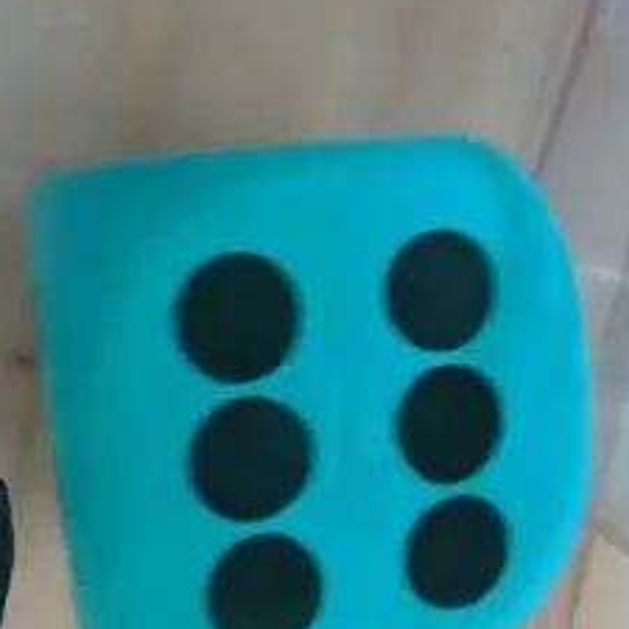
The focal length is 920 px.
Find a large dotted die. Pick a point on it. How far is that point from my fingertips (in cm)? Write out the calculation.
Where the fingertips would meet: pixel (363, 529), depth ≈ 10.9 cm
Large dotted die: pixel (314, 331), depth ≈ 12.2 cm
Forward = object depth - fingertip depth = 12.2 - 10.9 = 1.3 cm
Right of the fingertips ≈ -0.5 cm
Down from the fingertips ≈ -2.4 cm
Total distance = sqrt(forward^2 + right^2 + down^2) = sqrt(1.3^2 + (-0.5)^2 + (-2.4)^2) = 2.8 cm
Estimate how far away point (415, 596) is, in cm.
13.1
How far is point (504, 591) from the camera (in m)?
0.135
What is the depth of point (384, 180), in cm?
12.4
